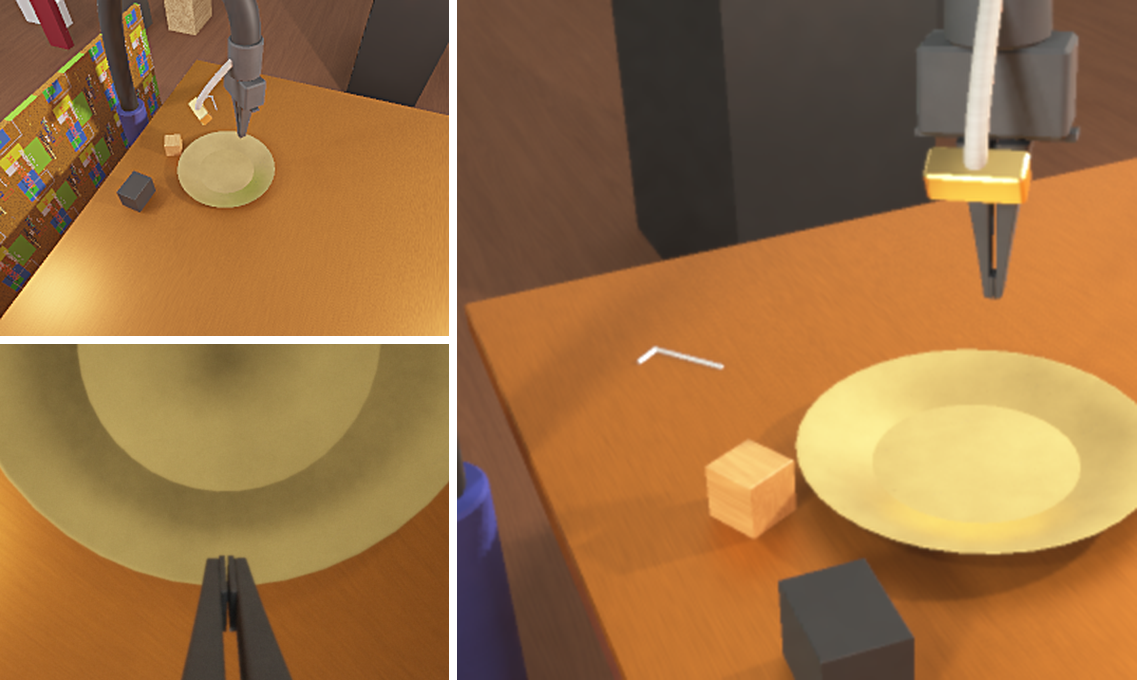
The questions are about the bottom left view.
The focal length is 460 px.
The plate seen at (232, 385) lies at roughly 24 cm from the camera.
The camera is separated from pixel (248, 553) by 28 cm.
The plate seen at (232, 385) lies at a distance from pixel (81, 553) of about 15 cm.
